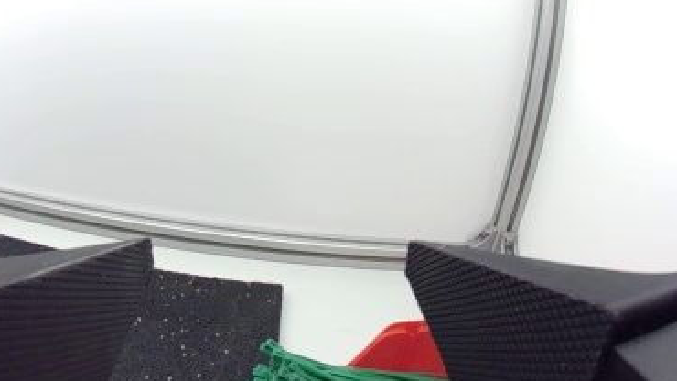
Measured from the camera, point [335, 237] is 0.69 meters away.
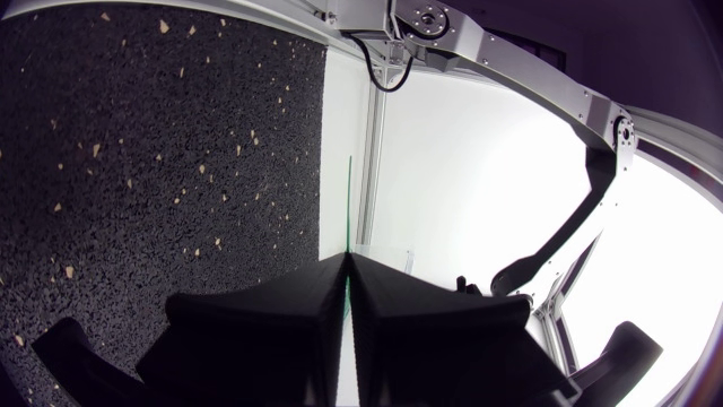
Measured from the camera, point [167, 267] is 0.12 meters away.
